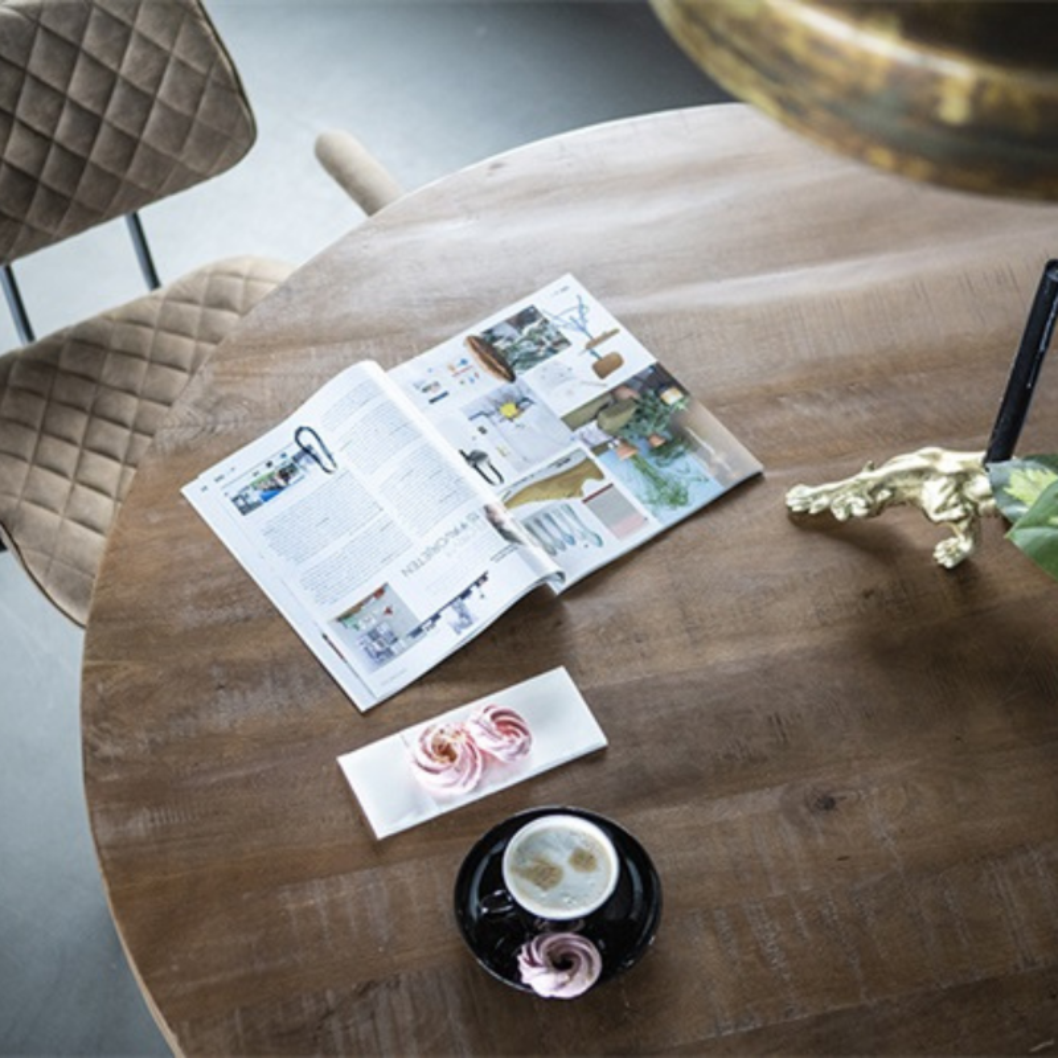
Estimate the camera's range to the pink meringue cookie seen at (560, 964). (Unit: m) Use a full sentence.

The z-distance from the camera to the pink meringue cookie seen at (560, 964) is 1.92 meters.

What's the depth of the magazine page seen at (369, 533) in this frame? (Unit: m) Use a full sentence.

The magazine page seen at (369, 533) sits 2.20 meters from the camera.

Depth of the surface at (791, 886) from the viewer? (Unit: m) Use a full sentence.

The camera depth at the surface at (791, 886) is 1.97 meters.

